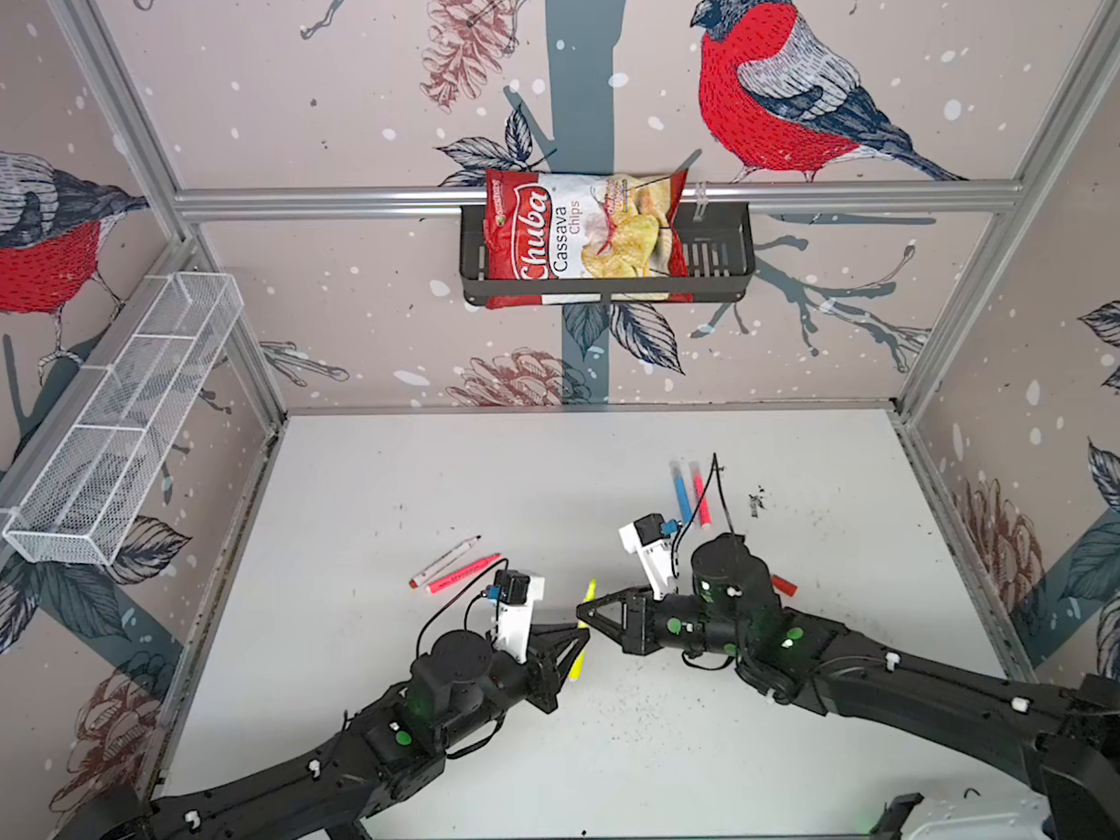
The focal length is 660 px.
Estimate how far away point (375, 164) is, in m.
0.925
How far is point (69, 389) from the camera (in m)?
0.755
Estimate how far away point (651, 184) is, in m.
0.868
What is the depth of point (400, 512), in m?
1.097
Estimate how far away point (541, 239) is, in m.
0.898
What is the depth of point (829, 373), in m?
1.224
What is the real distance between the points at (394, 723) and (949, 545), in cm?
90.1
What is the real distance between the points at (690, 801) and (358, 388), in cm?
88.2
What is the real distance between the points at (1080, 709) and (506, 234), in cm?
78.1
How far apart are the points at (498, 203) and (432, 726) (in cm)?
65.6
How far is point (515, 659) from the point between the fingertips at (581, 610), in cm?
11.3
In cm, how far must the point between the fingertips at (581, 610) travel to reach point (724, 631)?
19.0
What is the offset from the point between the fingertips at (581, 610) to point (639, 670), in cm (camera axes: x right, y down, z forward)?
8.5, 11.2, 13.2
